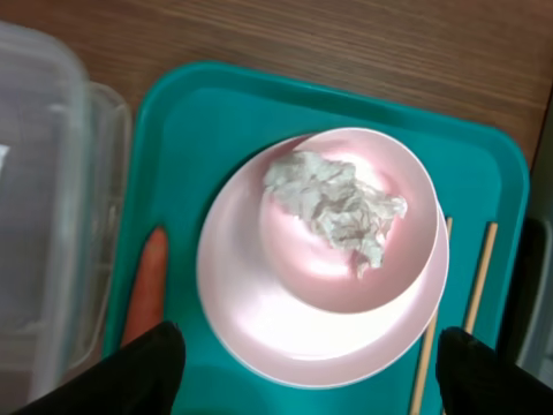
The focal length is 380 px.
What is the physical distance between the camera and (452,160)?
29.2 cm

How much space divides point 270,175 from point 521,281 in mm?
239

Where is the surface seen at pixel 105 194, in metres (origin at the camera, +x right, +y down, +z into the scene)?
(-0.113, -0.009, 0.260)

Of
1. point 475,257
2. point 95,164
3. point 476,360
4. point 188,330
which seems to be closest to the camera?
point 476,360

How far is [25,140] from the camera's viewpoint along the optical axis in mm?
253

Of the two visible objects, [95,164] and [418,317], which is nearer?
[95,164]

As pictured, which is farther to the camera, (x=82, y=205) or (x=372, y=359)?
(x=372, y=359)

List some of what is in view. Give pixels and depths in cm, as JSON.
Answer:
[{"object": "crumpled paper", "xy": [336, 208], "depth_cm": 23.8}, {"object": "pink plate", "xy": [323, 336], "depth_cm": 28.9}]

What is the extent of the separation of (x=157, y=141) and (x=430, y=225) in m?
0.192

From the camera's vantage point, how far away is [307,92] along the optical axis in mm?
263

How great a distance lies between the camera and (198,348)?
28.2 centimetres

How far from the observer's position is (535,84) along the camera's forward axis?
0.300 meters

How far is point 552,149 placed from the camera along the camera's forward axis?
0.957ft

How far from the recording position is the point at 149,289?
10.05 inches

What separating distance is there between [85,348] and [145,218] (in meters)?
0.099

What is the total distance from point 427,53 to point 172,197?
22.4 centimetres

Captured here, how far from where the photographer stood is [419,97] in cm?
28.7

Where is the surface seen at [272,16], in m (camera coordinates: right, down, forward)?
(-0.002, -0.136, 0.267)
